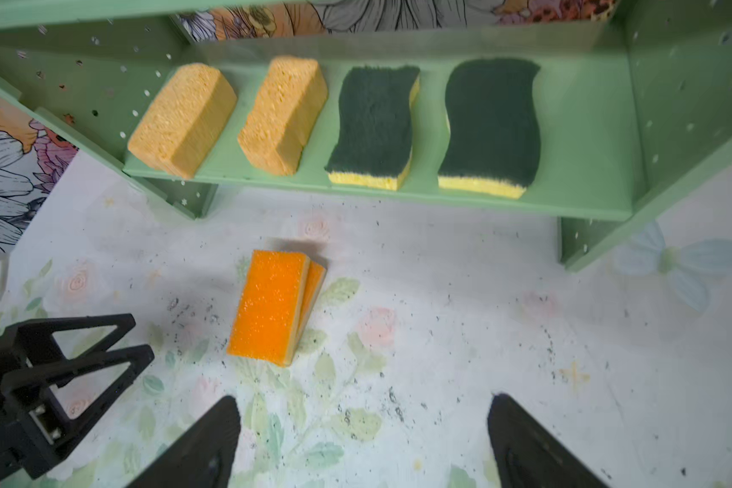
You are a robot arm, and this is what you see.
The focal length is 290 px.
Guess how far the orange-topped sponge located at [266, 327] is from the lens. 31.2 cm
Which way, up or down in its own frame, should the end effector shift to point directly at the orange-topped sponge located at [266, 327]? down
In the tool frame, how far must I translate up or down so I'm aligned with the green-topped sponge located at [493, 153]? 5.0 cm up
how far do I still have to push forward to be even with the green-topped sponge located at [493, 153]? 15.5 cm
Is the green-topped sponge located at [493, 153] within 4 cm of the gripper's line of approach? no
